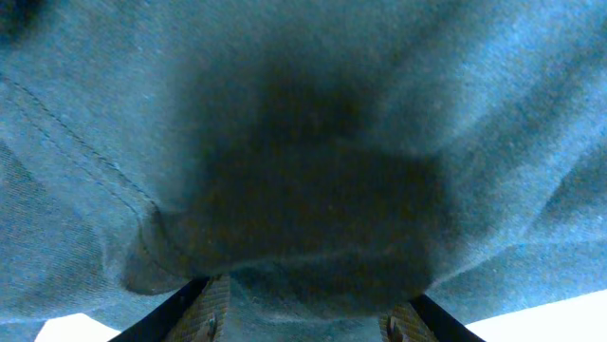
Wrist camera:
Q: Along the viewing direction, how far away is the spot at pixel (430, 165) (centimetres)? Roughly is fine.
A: About 8 cm
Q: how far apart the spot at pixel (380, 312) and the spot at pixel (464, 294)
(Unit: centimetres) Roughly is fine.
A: About 3 cm
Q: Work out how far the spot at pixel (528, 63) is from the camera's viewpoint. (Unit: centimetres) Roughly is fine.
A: About 7 cm
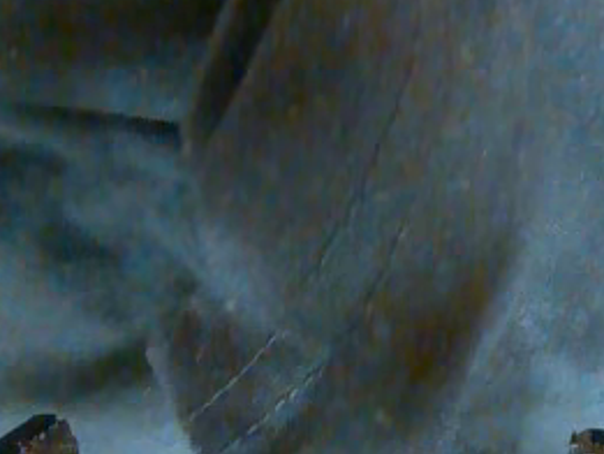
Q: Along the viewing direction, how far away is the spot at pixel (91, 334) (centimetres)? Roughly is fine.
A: About 14 cm
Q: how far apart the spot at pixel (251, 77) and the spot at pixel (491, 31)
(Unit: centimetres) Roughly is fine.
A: About 4 cm
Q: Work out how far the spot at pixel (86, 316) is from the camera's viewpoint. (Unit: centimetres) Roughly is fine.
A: About 14 cm
